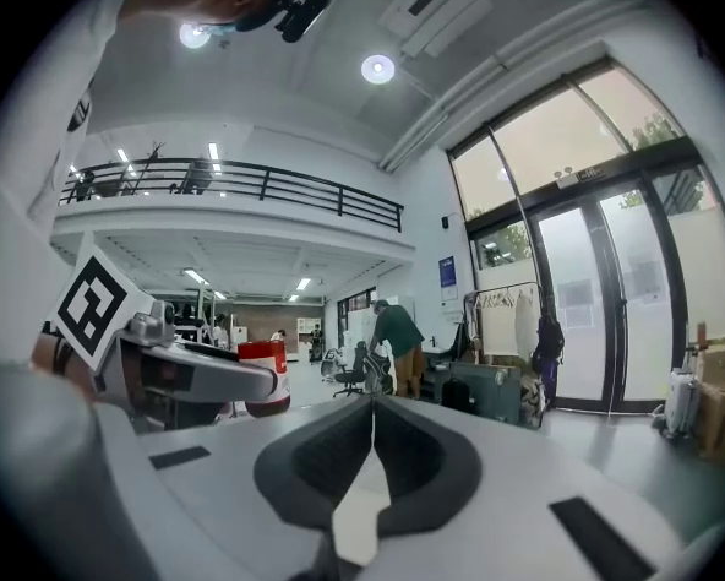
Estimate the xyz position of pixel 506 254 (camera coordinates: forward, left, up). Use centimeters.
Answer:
(212.6, -197.4, 53.1)

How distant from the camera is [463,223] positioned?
2.668 metres

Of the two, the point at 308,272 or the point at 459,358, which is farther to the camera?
the point at 308,272

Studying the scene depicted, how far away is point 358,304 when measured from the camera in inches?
222.99

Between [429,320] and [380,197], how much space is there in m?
2.541

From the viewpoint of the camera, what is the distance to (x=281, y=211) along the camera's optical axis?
93.77 inches

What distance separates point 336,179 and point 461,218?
2347mm

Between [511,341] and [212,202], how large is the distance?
4.297 metres

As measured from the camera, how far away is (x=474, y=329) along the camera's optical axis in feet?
7.275

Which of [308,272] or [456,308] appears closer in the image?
[456,308]

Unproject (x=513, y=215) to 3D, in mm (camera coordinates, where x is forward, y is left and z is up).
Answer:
(1984, -2035, 1068)

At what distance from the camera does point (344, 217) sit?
2.841 m

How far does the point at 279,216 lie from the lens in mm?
2373

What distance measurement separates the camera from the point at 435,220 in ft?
9.764

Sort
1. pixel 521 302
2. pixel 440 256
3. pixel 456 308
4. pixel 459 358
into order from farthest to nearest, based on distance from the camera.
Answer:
pixel 440 256
pixel 456 308
pixel 459 358
pixel 521 302

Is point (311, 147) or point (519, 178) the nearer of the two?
point (519, 178)

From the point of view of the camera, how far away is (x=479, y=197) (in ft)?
8.202

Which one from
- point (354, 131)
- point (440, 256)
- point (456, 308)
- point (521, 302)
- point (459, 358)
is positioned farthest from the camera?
point (354, 131)

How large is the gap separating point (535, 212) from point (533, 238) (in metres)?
0.361

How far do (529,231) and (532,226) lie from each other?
94mm

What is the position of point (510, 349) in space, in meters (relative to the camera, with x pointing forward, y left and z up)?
(1.928, -1.932, -0.759)

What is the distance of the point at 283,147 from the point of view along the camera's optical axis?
2893 mm

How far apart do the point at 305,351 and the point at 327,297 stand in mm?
1975
